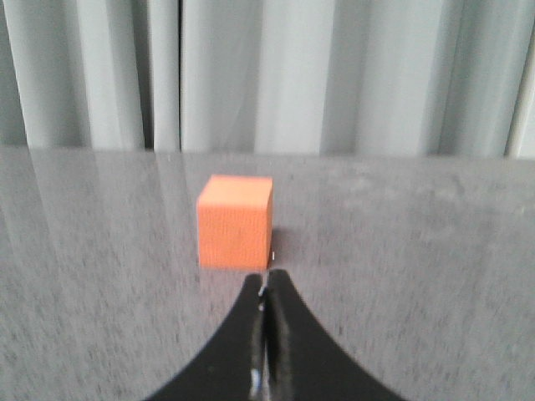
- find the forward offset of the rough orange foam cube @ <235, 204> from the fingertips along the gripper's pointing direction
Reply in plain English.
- Counting only the direction the gripper points, the rough orange foam cube @ <235, 204> is ahead of the jaw tips by 21.6 centimeters.
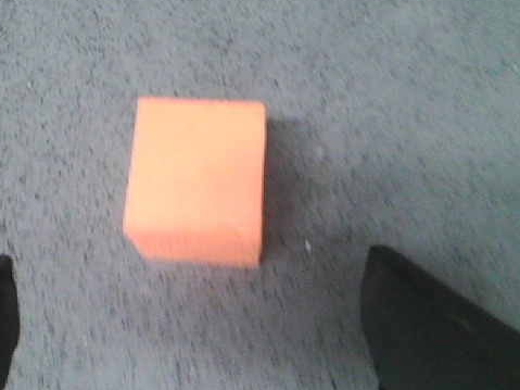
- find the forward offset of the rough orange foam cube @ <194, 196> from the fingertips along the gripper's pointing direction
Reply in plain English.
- Counting only the direction the gripper points, the rough orange foam cube @ <194, 196> is ahead of the jaw tips by 11.2 centimeters.
